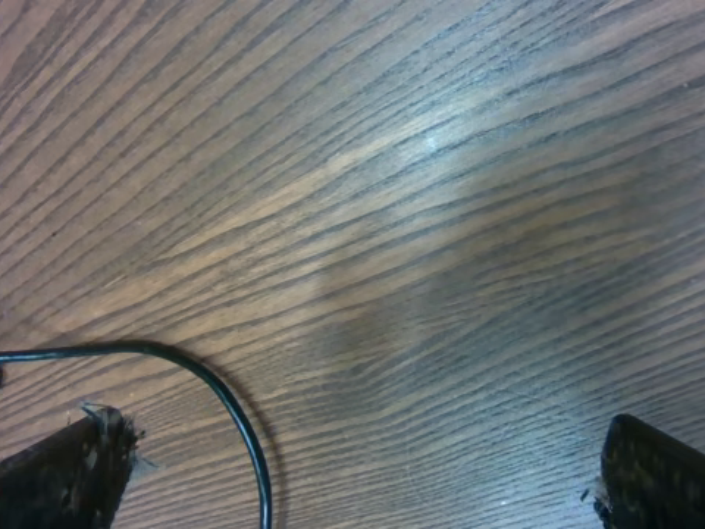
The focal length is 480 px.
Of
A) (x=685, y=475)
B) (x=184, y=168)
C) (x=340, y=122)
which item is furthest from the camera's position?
(x=184, y=168)

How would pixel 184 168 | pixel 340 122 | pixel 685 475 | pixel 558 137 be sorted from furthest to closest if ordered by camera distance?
pixel 184 168, pixel 340 122, pixel 558 137, pixel 685 475

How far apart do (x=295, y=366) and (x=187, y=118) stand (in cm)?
10.5

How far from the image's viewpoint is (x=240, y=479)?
0.692ft

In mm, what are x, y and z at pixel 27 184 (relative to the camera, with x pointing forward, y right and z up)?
(215, -143, 35)

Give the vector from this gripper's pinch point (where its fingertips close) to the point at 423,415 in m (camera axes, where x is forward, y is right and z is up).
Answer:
(0.084, 0.023, -0.022)

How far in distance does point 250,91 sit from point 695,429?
19.2cm

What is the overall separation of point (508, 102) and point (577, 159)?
28 millimetres

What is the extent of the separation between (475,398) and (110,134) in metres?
0.177

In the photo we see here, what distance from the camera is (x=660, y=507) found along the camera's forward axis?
0.077 metres

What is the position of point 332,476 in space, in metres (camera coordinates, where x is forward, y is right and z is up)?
(0.196, -0.008, -0.087)

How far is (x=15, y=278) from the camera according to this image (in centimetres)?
22.8

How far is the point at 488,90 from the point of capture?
0.494ft

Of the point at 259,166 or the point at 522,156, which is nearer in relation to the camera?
the point at 522,156

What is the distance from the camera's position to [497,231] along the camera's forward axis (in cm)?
15.8

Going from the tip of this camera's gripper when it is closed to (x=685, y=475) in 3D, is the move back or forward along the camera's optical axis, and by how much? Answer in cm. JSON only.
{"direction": "back", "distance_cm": 2.5}

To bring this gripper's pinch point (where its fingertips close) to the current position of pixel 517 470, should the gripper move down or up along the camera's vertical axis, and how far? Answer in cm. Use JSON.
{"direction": "down", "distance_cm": 4.1}

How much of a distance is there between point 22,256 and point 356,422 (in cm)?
17.0

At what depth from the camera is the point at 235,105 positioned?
178 mm

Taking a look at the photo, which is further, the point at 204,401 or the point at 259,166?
the point at 204,401

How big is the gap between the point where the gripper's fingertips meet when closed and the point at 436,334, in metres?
0.081

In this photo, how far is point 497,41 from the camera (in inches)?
5.78

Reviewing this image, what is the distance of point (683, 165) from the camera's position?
0.138m

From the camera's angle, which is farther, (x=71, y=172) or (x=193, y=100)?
(x=71, y=172)

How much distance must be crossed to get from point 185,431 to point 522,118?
7.39 inches

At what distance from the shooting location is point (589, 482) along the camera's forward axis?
0.164 metres

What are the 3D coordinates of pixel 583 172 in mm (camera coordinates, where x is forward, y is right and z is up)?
(146, 73, 29)
